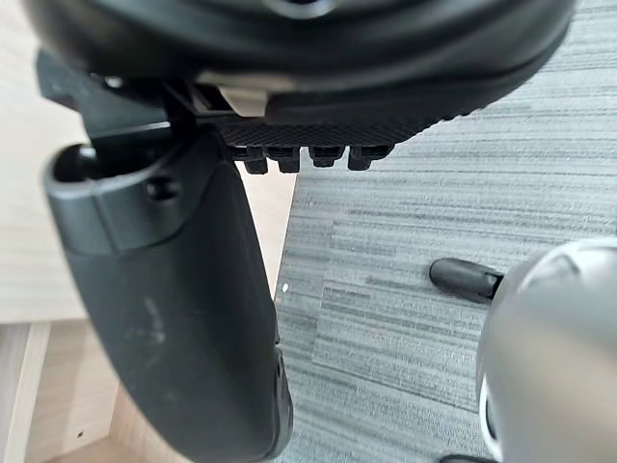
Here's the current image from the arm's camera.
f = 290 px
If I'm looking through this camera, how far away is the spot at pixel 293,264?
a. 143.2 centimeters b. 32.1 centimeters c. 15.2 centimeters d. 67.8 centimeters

d

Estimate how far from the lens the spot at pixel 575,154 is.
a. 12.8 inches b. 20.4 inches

b

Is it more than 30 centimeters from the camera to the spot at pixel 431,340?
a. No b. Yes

b

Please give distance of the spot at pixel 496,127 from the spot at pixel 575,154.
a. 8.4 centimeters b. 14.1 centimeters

b

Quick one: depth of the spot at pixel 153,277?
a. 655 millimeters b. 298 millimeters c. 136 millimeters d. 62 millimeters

d

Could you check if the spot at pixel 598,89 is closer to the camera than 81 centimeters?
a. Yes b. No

a

